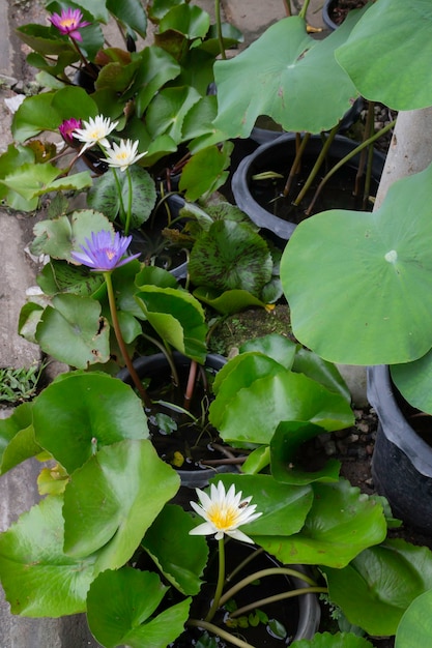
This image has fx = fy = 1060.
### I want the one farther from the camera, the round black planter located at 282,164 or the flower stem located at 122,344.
the round black planter

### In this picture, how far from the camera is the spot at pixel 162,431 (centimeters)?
approx. 203.4cm

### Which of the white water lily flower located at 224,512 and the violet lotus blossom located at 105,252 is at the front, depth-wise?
the white water lily flower

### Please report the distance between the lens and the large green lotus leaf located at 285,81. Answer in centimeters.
approx. 200.4cm

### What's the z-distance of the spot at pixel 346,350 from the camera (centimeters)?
approx. 169.9cm

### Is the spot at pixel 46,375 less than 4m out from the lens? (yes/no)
yes

